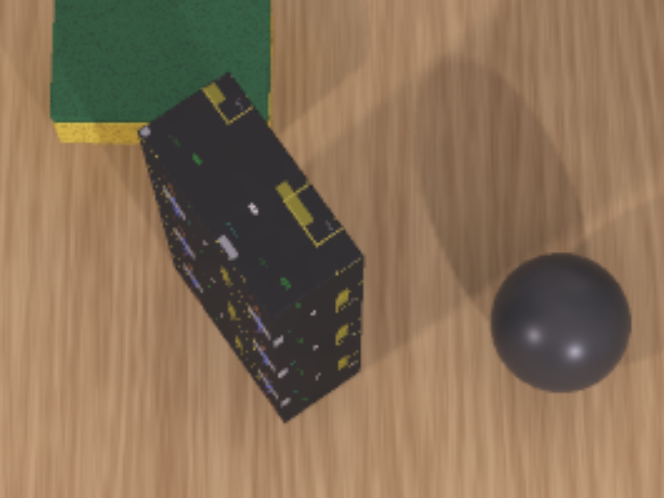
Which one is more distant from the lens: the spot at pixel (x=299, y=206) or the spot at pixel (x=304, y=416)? spot at pixel (x=304, y=416)
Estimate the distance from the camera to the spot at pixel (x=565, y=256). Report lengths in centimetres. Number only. 90.4
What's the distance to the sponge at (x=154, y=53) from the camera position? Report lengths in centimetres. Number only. 93.8
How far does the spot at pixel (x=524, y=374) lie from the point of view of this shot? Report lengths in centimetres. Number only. 90.0
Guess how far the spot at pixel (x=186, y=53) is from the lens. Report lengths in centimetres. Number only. 93.8
